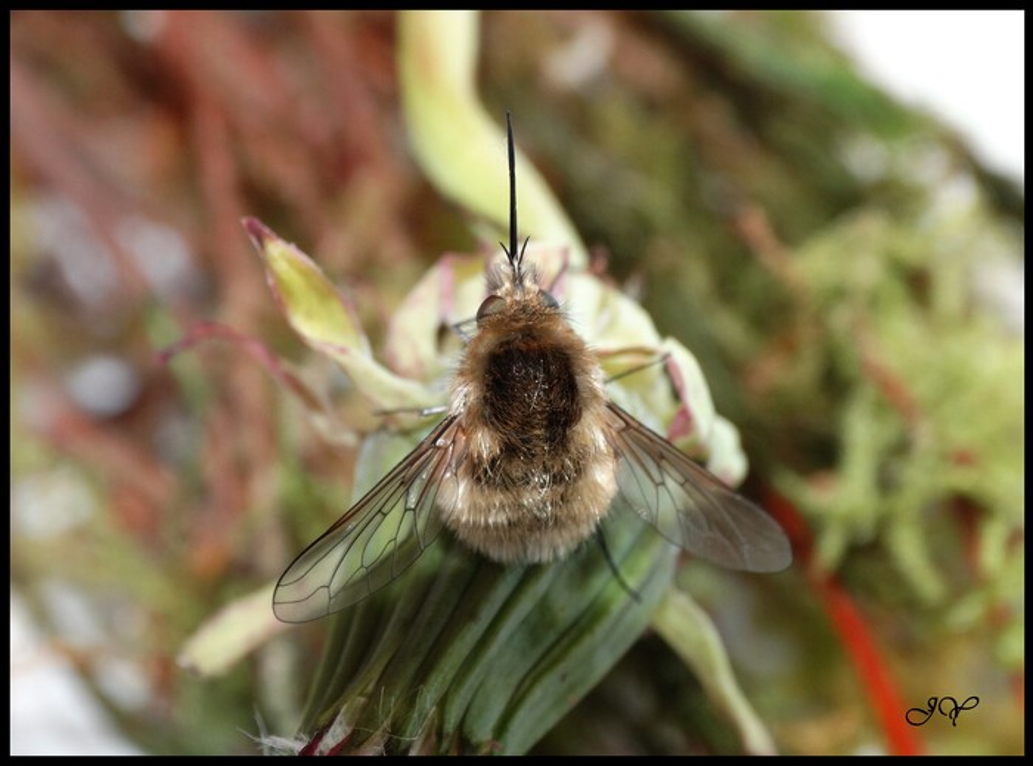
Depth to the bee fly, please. 6 centimeters
